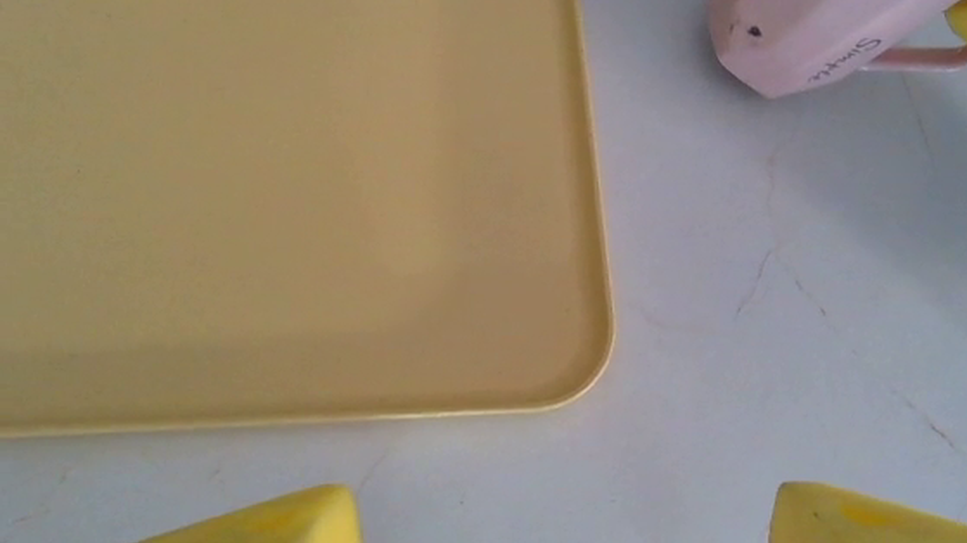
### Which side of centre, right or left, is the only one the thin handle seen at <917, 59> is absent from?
left

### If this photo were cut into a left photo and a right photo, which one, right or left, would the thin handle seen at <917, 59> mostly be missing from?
left

